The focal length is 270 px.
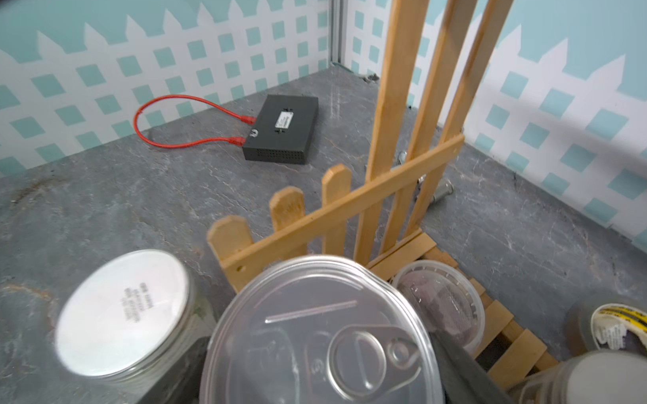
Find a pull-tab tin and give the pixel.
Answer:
(316, 358)

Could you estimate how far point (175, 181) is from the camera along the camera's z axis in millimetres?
406

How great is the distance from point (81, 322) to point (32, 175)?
0.395 metres

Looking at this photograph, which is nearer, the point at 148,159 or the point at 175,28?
the point at 148,159

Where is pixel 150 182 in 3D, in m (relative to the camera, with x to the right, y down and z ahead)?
(-0.265, -0.028, 0.404)

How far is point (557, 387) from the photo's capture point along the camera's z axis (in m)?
0.140

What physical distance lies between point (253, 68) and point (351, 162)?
345 millimetres

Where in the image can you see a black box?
(281, 126)

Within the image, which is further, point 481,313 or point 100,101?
point 100,101

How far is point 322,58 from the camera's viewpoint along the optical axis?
692 mm

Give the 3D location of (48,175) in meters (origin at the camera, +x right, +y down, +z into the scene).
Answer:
(-0.432, -0.038, 0.413)

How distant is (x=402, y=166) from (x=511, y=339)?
0.635ft

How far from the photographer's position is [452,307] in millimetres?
201

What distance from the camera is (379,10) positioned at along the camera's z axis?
0.552 metres

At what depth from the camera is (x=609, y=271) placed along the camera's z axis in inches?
12.33

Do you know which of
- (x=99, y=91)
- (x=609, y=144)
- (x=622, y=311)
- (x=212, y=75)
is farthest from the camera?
(x=212, y=75)

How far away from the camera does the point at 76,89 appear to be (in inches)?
17.58

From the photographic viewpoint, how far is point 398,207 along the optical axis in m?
0.252

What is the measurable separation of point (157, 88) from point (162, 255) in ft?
1.433
